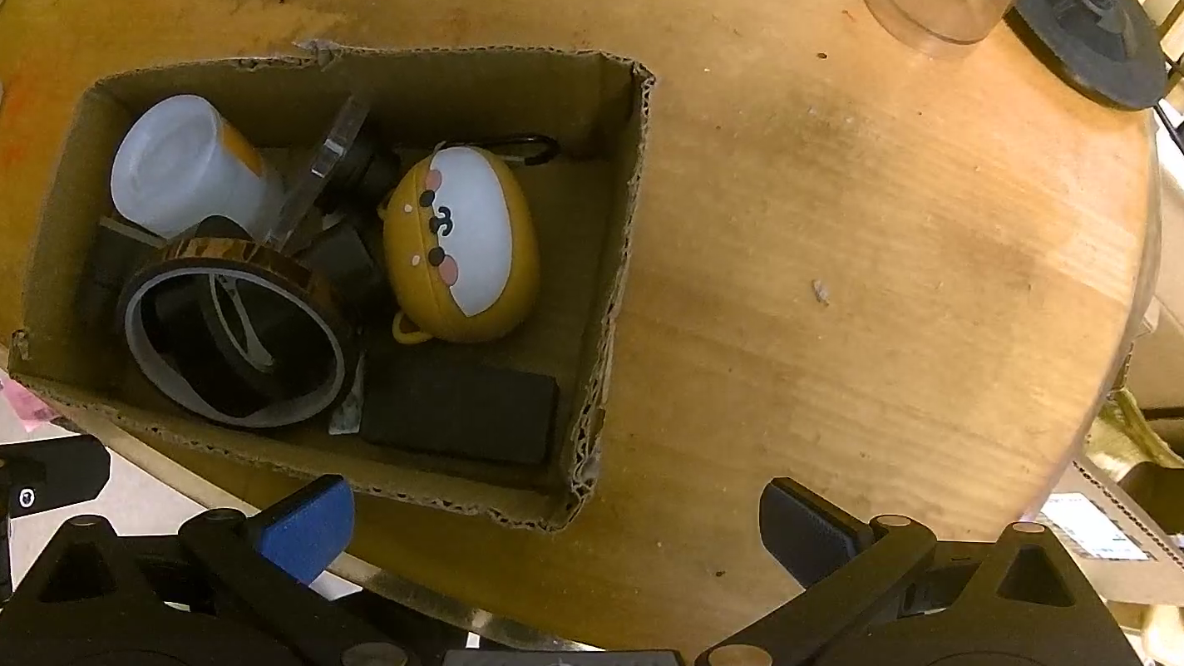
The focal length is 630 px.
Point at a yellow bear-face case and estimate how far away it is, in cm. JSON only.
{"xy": [458, 233], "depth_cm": 19.6}
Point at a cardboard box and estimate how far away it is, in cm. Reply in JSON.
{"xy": [426, 98], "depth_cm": 20.9}
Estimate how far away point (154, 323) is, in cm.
18.1
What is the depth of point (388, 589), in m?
0.222
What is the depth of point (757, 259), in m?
0.236
